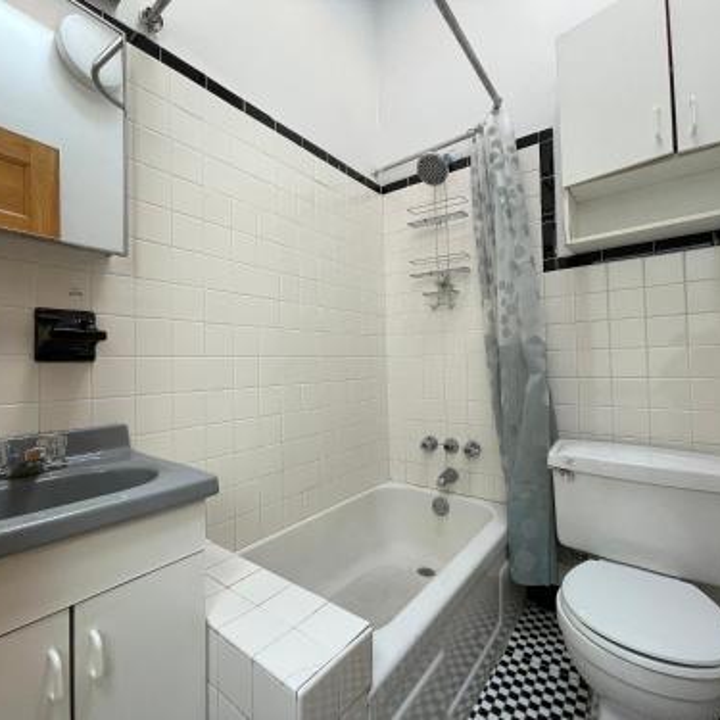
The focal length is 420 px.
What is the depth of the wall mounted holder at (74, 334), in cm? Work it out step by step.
Edge pixels: (33, 334), (106, 334)
Actual size ≈ 18.9 cm
Size in the image = 106 - 33 = 73 px
Depth = focal length * actual size / size in the image = 420 * 18.9 / 73 = 108.7 cm
